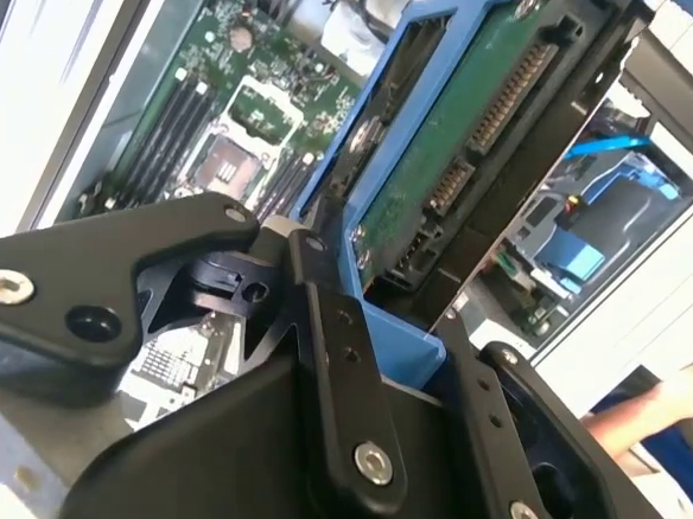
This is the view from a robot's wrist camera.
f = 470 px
Q1. Which sits in front relative to the camera, pixel (178, 219) or pixel (38, 286)?
A1. pixel (38, 286)

Q2. So how far away from us is pixel (417, 209) in this picture, in millimeters?
A2. 118 mm

Q3. need distance pixel (38, 286) to pixel (319, 500)
I need it in millimeters.
A3. 50 mm

Q4. For this image, determine the depth of pixel (264, 366). I need it in millimeters.
A4. 85 mm

